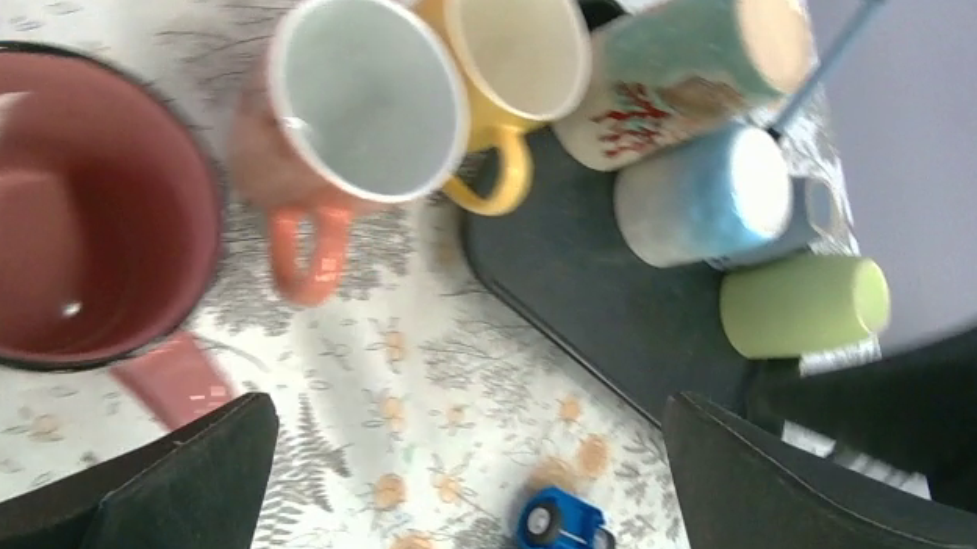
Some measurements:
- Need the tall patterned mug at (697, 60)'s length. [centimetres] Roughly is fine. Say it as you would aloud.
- sixteen centimetres
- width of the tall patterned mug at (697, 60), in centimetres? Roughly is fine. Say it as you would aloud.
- eight centimetres
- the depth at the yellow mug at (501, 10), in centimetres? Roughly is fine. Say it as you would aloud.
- thirty-three centimetres
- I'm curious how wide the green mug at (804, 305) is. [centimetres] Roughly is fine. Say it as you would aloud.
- seven centimetres
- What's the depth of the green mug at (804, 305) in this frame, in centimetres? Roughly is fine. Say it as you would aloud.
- forty-nine centimetres
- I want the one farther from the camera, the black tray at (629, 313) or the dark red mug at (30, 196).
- the black tray
